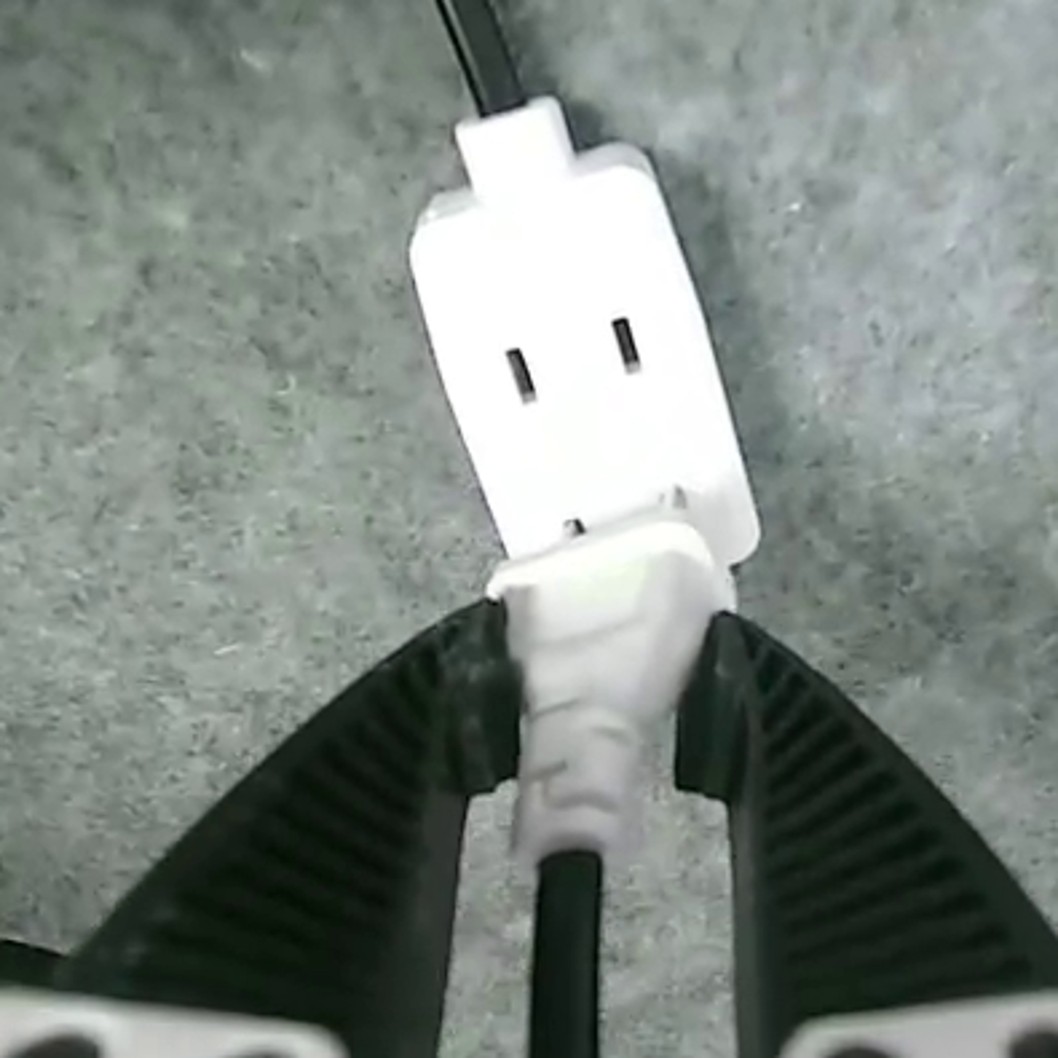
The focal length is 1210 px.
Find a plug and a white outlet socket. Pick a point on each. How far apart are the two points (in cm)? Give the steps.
Plug: at (598, 652), depth ≈ 12.5 cm
White outlet socket: at (571, 365), depth ≈ 13.7 cm
Gap in the image plane ≈ 3.1 cm
Depth gap = 13.7 − 12.5 = 1.2 cm
Straight-line distance = √(gap in the image plane² + depth gap²) = √(3.1² + 1.2²) = 3.3 cm
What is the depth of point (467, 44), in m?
0.132
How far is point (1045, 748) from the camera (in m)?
0.179
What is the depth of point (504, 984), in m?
0.200
